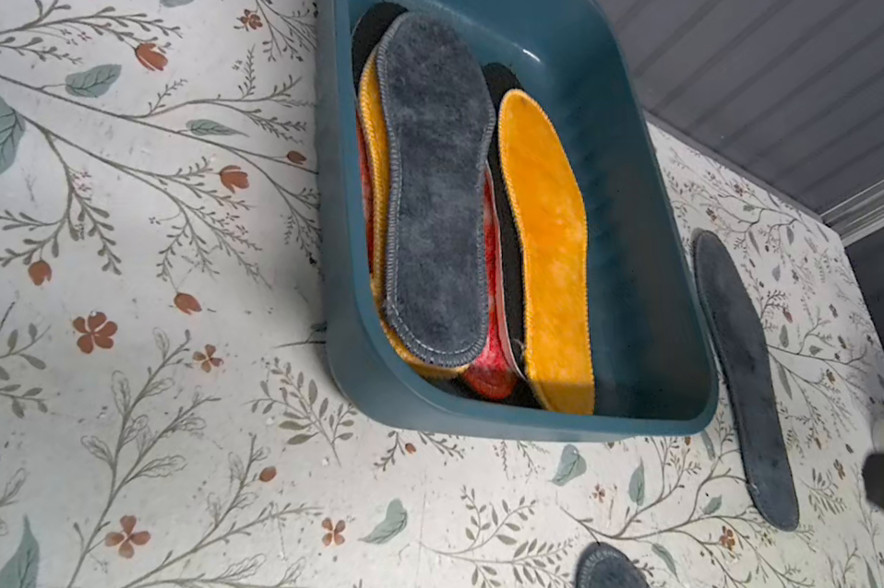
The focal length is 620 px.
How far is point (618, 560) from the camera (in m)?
0.359
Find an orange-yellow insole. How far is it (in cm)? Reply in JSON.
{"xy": [543, 192], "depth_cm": 41.5}
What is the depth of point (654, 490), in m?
0.412
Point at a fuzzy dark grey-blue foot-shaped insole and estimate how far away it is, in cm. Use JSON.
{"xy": [740, 341], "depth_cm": 54.4}
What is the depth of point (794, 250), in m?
0.713
